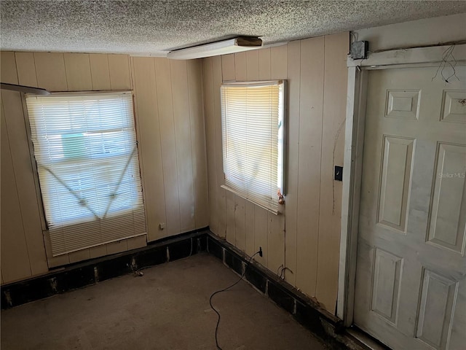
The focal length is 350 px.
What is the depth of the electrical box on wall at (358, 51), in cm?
218.8
